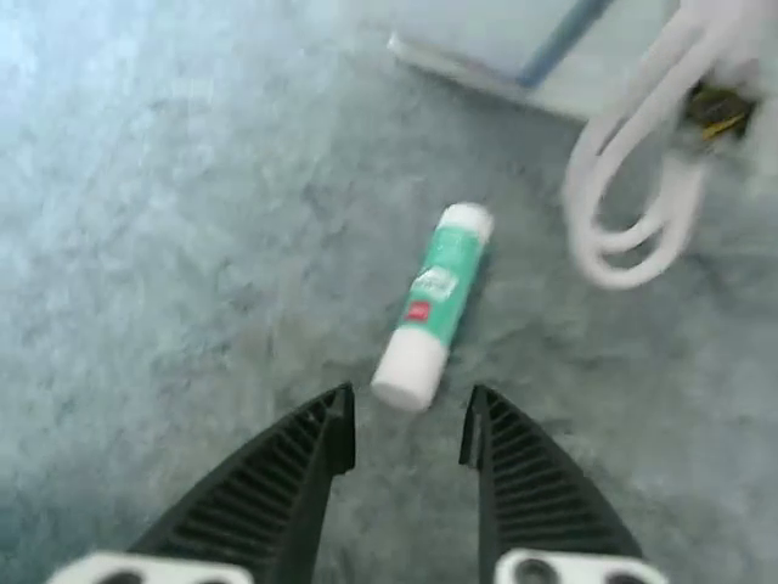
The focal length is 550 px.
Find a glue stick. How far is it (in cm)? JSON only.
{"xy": [409, 371], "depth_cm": 17.8}
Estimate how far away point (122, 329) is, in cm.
18.8
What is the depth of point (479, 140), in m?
0.245
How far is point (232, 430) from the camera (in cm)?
17.7
